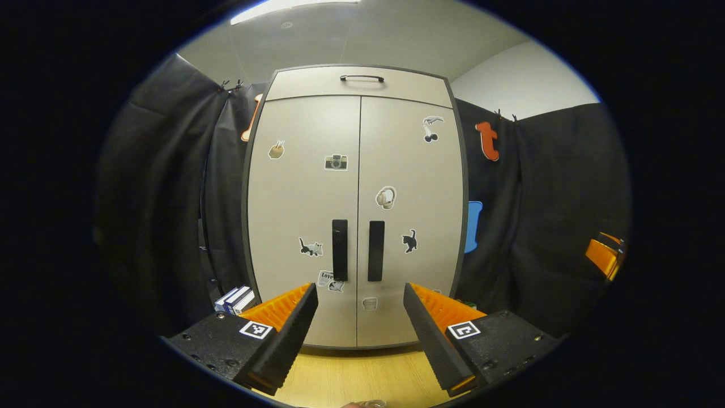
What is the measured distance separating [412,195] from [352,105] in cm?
27.8

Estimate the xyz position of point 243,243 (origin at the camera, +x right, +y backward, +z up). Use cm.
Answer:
(-27.4, -35.1, -9.6)

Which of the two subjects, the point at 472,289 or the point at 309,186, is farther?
the point at 472,289

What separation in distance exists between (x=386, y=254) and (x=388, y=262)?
0.022 metres

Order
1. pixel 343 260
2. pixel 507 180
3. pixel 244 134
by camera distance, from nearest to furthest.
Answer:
1. pixel 343 260
2. pixel 244 134
3. pixel 507 180

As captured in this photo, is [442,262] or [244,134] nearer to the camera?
[442,262]

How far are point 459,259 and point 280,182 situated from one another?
465 millimetres

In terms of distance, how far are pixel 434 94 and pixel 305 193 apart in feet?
1.458

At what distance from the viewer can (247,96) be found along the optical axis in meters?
0.613

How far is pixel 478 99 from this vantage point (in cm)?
123.6

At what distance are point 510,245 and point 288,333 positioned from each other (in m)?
1.260

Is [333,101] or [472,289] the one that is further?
[472,289]

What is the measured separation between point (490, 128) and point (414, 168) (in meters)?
0.904

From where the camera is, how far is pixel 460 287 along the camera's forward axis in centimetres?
85.9

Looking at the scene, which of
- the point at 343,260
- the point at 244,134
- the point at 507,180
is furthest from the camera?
the point at 507,180

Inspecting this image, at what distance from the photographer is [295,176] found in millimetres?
358

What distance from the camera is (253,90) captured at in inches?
24.17

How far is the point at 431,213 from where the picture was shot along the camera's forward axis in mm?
383

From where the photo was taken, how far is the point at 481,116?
0.780 metres

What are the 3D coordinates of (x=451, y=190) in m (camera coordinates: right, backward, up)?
(0.210, -0.385, 0.044)

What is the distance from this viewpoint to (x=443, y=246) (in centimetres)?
38.6

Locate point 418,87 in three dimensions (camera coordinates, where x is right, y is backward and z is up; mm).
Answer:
(154, -372, 369)

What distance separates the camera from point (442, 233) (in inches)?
15.16
